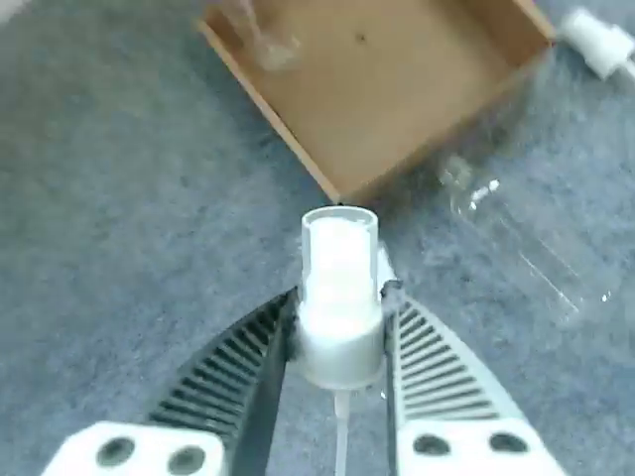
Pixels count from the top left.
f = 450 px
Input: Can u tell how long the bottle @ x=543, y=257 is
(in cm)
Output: 12.9 centimetres
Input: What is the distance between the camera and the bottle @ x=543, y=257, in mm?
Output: 273 millimetres
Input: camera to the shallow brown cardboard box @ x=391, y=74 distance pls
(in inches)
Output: 11.8 inches
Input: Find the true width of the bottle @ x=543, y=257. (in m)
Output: 0.045 metres
